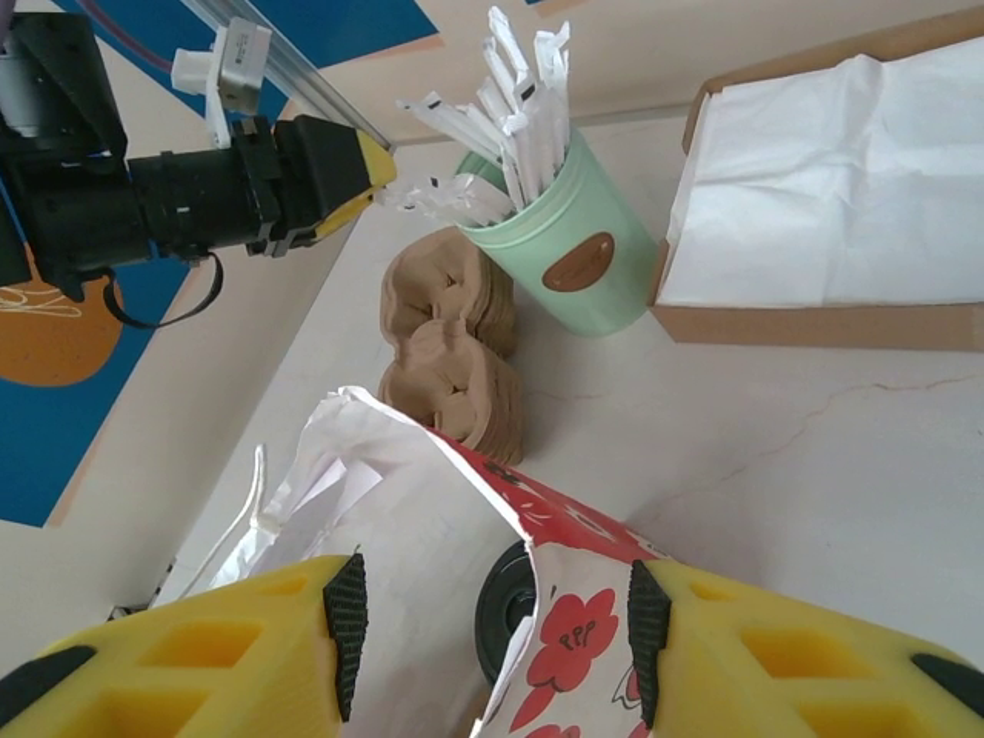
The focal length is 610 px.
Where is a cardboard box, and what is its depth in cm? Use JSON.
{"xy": [872, 326], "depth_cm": 35.4}
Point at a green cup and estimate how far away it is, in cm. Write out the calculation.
Position in the image: (578, 249)
Edge pixels: (529, 291), (627, 205)
Span in the image = √((627 - 529)² + (291 - 205)²) = 130 px
True span ≈ 9.4 cm
Distance from the camera = focal length · true span / span in the image = 610 · 9.4 / 130 = 44.1 cm
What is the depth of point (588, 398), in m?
0.485
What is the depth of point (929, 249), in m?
0.335
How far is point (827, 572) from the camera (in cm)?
33.9
